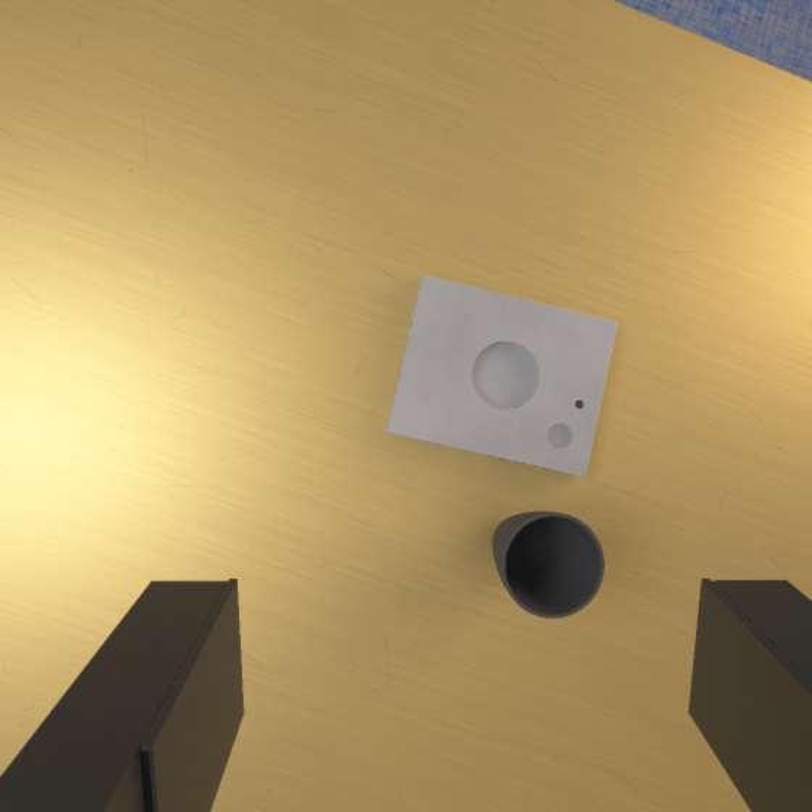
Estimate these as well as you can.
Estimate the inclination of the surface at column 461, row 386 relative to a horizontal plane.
0°
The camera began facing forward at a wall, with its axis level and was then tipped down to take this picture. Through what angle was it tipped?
85°
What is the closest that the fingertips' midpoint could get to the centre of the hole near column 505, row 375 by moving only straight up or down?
0.085 m
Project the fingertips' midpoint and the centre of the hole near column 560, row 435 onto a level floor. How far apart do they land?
0.094 m
